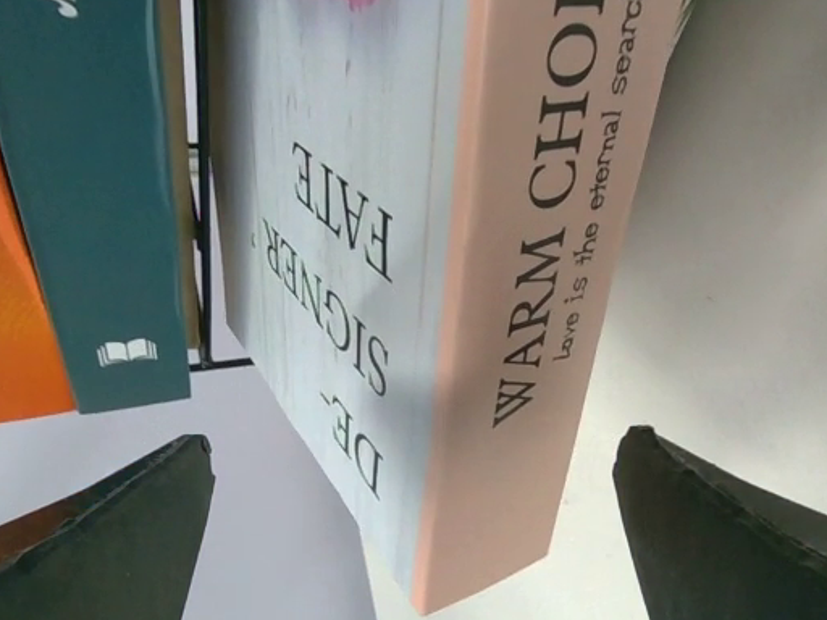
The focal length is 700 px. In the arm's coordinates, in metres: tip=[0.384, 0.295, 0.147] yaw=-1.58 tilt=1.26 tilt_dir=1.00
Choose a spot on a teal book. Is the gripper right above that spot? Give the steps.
Teal book: pixel (63, 23)
Going straight down, the gripper lands at: (412, 430)
Gap right in the picture: about -0.061 m
Gap up in the picture: about 0.082 m
Picture right, in the arm's axes = (cos(yaw), sin(yaw)) = (cos(-1.58), sin(-1.58)) = (-0.009, -1.000)
Picture up, in the arm's axes = (-sin(yaw), cos(yaw)) = (1.000, -0.009)
Move = gap right * picture right + gap up * picture up = -0.061 * (-0.009, -1.000) + 0.082 * (1.000, -0.009) = (0.083, 0.060) m
Goal = tip + move = (0.384, 0.295) + (0.083, 0.060) = (0.467, 0.355) m
Distance to move = sqrt(0.083^2 + 0.060^2) = 0.102 m
Lined up (within 0.02 m)? 0.102 >= 0.02, so no
